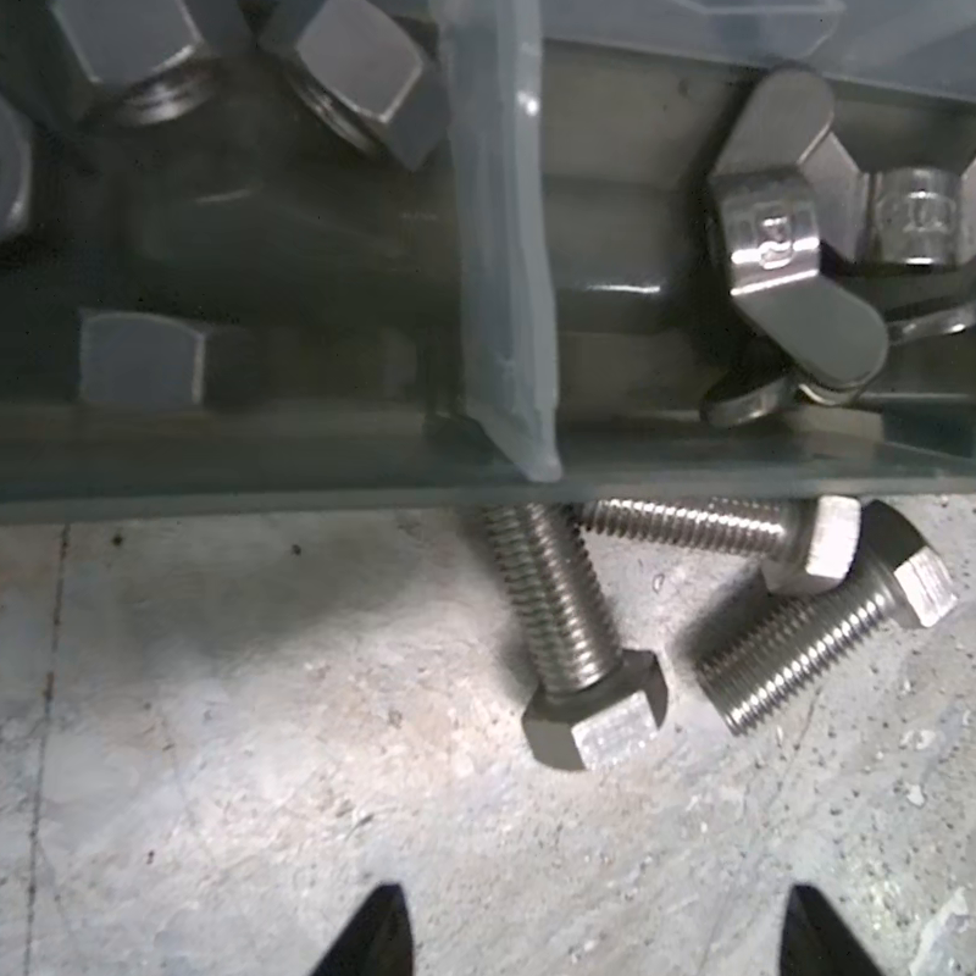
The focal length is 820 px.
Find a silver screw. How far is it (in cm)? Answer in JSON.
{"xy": [899, 588], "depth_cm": 15.2}
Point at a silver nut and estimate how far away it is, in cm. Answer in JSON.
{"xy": [362, 75], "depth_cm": 10.9}
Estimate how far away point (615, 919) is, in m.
0.17
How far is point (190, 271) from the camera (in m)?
0.13
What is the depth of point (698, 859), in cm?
17.3
